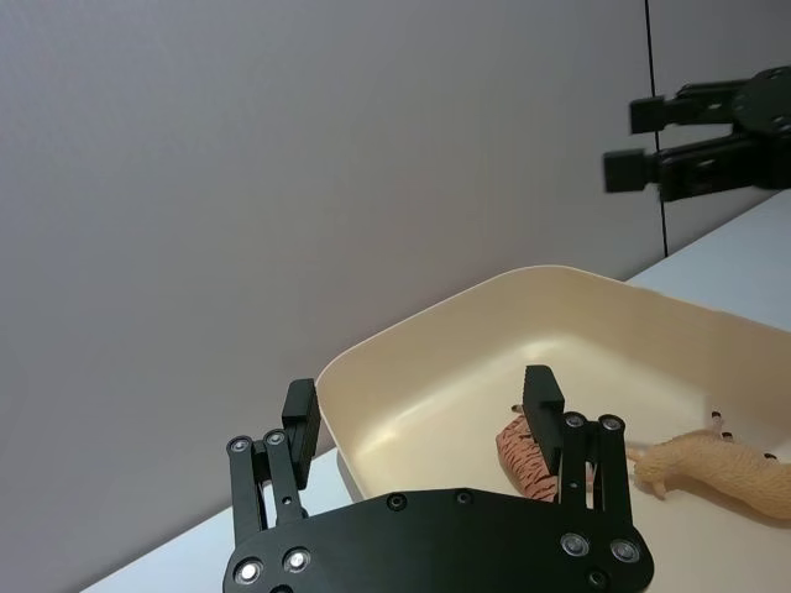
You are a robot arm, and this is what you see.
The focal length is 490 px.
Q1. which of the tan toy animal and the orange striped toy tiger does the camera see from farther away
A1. The orange striped toy tiger.

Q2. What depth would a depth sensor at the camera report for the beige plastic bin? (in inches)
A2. 16.0 inches.

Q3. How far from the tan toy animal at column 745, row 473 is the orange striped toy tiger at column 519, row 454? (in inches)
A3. 4.8 inches.

